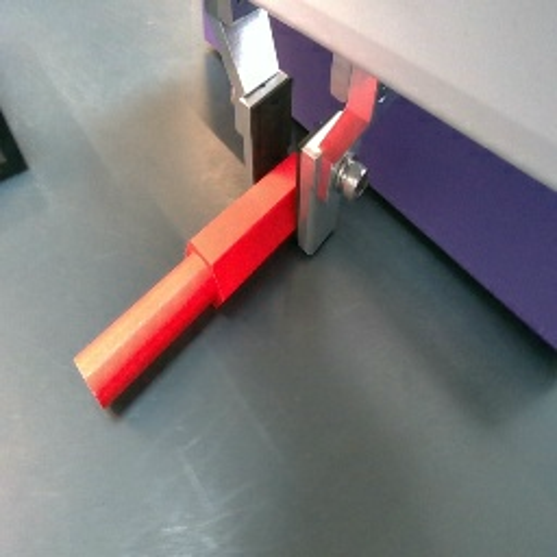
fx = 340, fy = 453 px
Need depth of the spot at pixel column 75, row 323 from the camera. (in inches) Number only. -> 4.8
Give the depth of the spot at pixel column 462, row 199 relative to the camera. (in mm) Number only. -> 127
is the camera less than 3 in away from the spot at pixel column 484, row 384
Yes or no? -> No.
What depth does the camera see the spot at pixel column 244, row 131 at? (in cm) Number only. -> 14.3
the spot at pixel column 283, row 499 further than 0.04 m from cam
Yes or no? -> Yes.
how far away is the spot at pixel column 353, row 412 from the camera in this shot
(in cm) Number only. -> 11.3
